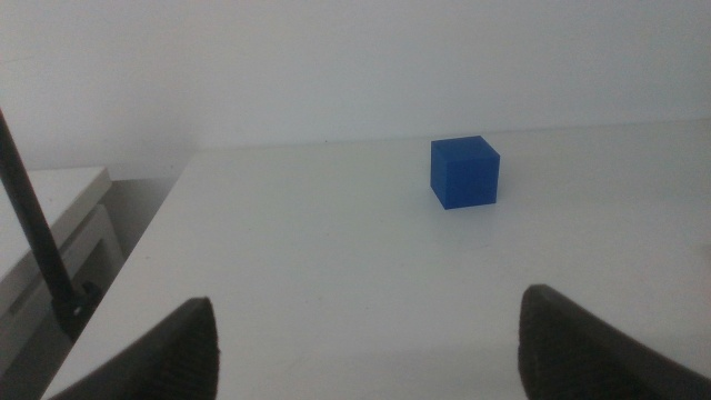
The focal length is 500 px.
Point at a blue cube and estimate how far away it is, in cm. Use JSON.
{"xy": [464, 159], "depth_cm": 45.9}
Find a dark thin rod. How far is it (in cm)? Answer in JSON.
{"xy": [16, 179], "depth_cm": 42.1}
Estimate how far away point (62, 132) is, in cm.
61.4
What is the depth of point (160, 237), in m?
0.466
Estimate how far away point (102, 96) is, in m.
0.592
